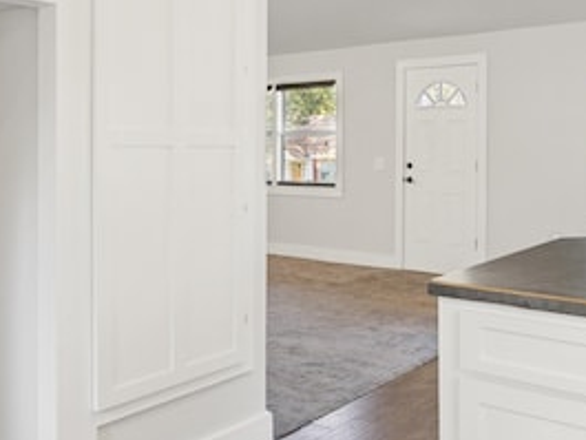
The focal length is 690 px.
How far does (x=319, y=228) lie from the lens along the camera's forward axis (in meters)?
7.76

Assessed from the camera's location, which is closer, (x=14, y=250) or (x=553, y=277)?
(x=553, y=277)

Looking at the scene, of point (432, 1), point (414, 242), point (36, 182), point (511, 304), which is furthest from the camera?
point (414, 242)

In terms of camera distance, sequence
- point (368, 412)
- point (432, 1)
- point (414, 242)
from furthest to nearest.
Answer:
1. point (414, 242)
2. point (432, 1)
3. point (368, 412)

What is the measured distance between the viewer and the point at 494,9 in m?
5.62

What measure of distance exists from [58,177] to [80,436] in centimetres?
86

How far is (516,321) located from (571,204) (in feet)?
14.8

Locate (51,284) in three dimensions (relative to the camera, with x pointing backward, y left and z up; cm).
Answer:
(-231, 77, -20)

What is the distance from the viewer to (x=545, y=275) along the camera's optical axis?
1.89 m

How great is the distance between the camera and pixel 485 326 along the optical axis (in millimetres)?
1774

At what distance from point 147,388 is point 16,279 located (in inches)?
23.4

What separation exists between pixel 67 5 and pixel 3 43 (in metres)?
0.37

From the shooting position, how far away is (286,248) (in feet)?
26.6

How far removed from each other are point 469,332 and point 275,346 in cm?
280

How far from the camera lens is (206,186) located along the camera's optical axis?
108 inches

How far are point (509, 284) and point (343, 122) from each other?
5723 mm

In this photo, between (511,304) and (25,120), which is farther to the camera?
(25,120)

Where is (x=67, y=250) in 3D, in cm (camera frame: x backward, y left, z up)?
(-232, 73, -9)

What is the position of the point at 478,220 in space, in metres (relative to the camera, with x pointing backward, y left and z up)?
(-6.40, -1.76, 0.01)

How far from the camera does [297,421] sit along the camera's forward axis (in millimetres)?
3337

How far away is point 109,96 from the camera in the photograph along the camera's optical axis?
2382mm

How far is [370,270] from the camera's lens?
707 cm

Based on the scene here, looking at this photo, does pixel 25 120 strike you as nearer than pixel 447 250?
Yes
